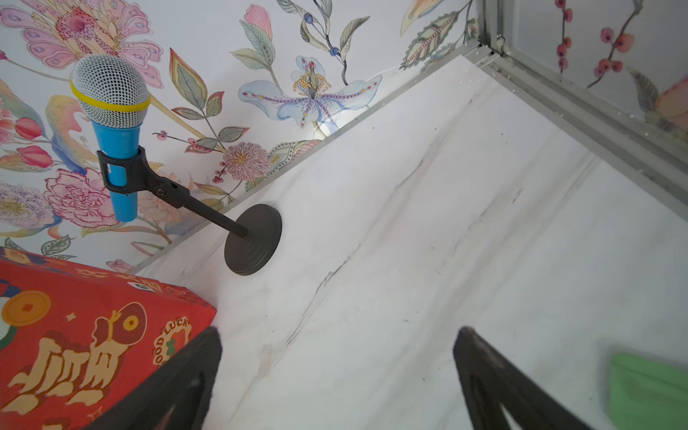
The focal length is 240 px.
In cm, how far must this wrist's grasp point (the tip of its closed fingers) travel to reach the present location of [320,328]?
20.2

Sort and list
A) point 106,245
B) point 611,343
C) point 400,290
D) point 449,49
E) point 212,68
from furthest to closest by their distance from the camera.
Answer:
1. point 106,245
2. point 449,49
3. point 212,68
4. point 400,290
5. point 611,343

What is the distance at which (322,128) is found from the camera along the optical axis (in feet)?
1.522

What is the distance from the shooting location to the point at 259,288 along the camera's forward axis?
35.2 cm

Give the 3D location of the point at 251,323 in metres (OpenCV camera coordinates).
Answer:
(-0.114, 0.154, 0.329)

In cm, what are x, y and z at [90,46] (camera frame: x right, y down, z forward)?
(-32.2, -19.3, 31.6)

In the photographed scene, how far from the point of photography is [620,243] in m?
0.186

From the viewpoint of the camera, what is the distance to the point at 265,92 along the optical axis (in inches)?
15.99

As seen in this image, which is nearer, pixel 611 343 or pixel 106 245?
pixel 611 343

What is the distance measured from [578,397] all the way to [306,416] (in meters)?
0.222

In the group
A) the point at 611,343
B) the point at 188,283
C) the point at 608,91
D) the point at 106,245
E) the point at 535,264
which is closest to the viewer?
the point at 611,343

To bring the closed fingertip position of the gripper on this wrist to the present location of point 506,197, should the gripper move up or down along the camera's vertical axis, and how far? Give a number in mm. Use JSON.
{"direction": "up", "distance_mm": 57}

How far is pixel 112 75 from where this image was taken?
0.646 feet

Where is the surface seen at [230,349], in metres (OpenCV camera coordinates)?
(-0.142, 0.186, 0.327)

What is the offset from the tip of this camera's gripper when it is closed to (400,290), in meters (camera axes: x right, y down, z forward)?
(0.069, 0.035, 0.157)

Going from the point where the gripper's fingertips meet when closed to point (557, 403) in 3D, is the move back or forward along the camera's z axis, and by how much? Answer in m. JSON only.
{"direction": "back", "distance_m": 0.035}

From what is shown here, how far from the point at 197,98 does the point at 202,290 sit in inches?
11.88

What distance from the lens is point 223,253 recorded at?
1.422 ft

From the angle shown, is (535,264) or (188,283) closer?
(535,264)

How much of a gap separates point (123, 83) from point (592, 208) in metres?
0.408

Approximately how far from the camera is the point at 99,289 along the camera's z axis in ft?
0.835

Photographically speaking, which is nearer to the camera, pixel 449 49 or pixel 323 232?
pixel 323 232

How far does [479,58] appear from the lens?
35.9 cm

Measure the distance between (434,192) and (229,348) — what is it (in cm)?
32.9

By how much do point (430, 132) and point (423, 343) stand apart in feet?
0.791

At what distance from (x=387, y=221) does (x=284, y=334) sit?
181 mm

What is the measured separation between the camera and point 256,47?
35.8 cm
